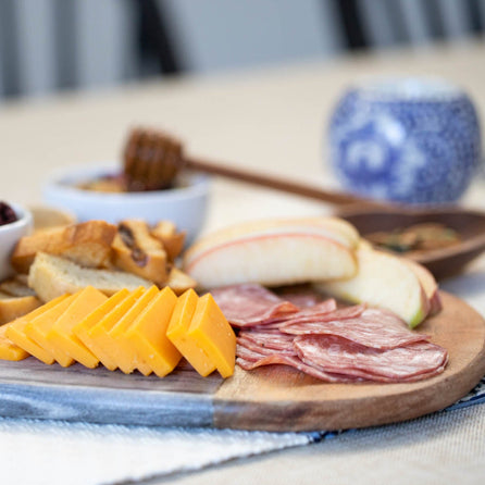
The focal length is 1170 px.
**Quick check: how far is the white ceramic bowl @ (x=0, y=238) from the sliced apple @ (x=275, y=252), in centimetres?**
14.3 cm

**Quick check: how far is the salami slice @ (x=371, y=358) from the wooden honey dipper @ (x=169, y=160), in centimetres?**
25.6 cm

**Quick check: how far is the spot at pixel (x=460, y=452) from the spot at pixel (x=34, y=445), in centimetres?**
17.7 cm

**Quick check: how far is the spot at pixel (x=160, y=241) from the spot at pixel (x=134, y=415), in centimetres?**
15.0 cm

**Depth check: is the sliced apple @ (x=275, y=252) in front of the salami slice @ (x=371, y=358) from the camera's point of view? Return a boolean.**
false

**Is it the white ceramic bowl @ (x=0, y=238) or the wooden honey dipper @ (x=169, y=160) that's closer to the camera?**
the white ceramic bowl

